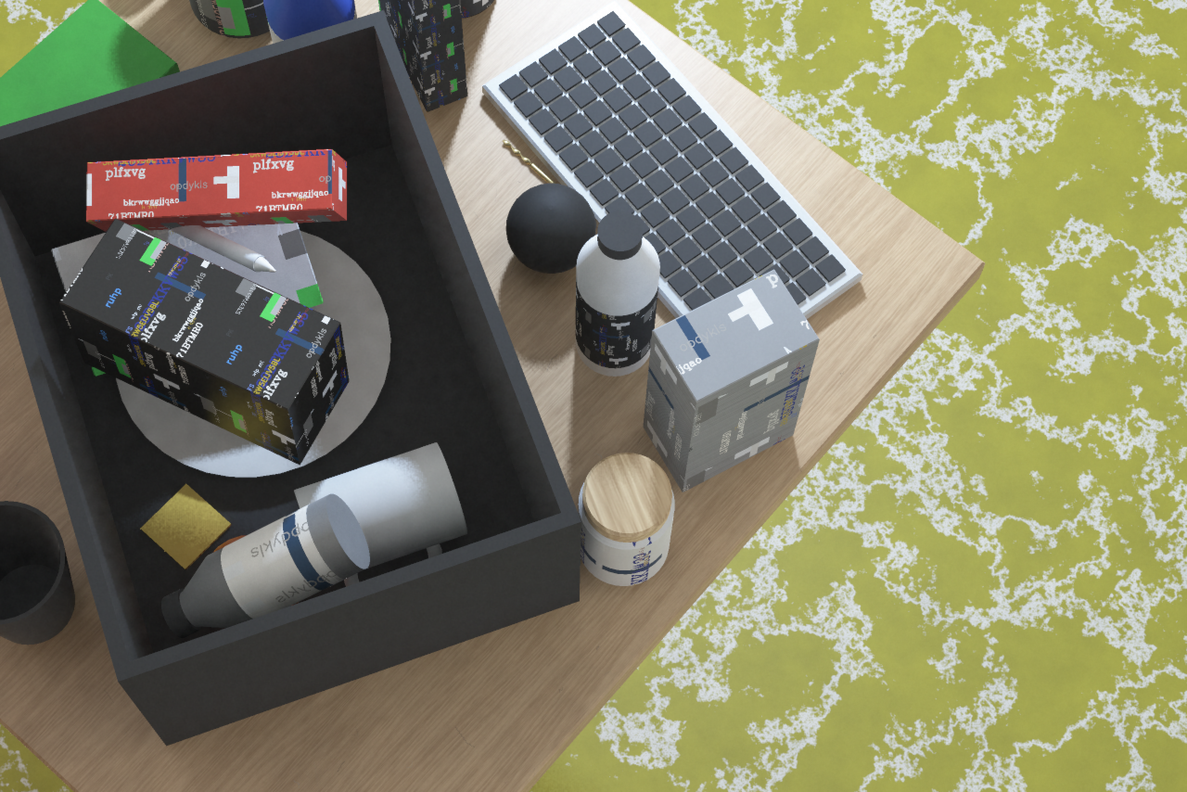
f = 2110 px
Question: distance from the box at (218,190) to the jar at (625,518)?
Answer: approx. 1.1 ft

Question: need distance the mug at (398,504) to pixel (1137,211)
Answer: approx. 4.5 ft

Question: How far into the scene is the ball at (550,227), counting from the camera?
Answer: approx. 5.0 ft

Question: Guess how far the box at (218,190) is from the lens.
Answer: approx. 4.6 ft

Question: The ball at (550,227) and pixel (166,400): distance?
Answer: approx. 1.0 ft

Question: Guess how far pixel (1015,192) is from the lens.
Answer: approx. 8.2 ft

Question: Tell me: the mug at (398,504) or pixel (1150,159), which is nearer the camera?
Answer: the mug at (398,504)

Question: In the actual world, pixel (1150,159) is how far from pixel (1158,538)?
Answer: approx. 1.6 ft

